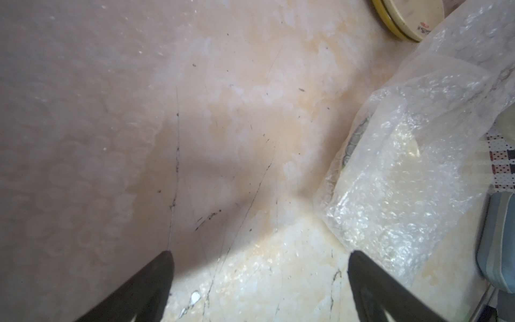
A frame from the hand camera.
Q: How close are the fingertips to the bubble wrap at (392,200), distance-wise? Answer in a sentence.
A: The bubble wrap at (392,200) is 143 millimetres away.
